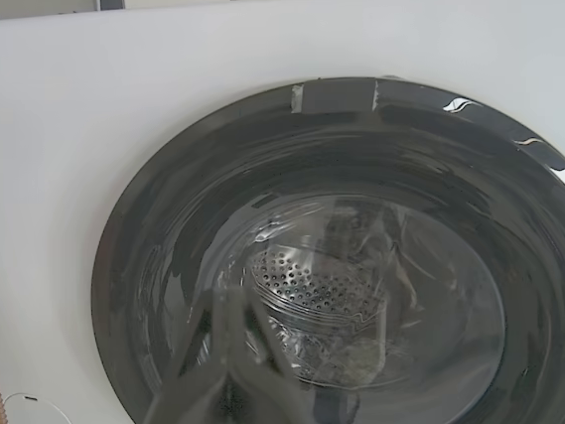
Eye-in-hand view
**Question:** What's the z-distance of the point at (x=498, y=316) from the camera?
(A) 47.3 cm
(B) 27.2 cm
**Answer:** (A)

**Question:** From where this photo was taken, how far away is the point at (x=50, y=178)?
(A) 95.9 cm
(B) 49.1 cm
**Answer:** (B)

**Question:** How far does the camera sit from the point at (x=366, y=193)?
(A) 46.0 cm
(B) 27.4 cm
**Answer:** (A)

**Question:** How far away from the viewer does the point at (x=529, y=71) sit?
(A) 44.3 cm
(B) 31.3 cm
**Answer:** (A)

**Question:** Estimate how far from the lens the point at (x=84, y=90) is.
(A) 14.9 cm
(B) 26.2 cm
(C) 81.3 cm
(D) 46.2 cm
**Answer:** (D)

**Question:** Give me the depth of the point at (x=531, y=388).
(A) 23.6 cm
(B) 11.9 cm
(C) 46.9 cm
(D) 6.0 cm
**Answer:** (C)

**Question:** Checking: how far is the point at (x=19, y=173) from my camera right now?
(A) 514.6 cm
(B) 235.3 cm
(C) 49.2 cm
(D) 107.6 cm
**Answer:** (C)

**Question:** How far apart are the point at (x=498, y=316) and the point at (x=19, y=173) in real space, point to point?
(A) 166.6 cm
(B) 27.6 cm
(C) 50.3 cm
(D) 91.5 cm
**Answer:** (C)

